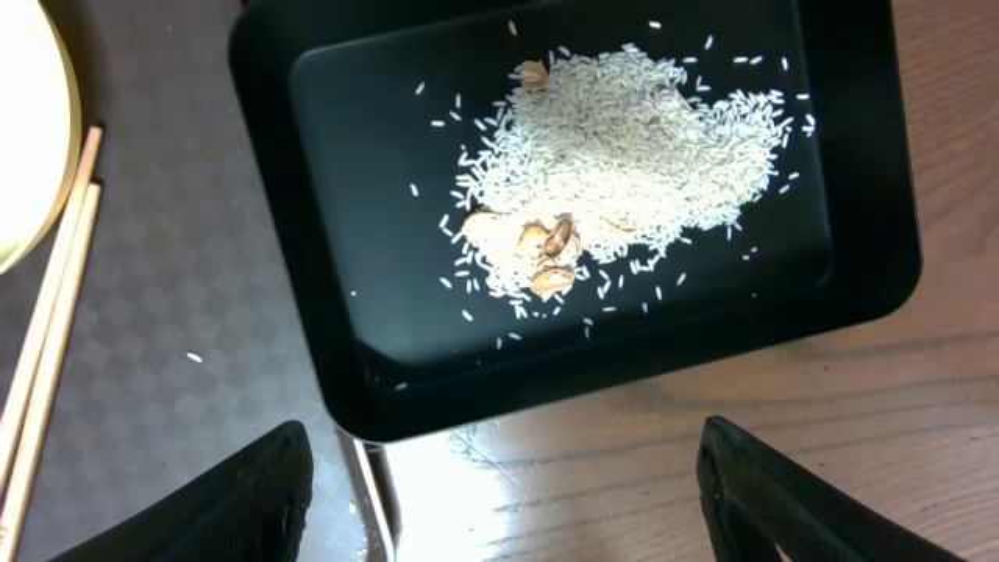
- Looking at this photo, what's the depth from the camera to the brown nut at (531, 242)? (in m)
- Around 0.247 m
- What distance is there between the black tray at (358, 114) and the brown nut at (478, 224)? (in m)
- Around 0.076 m
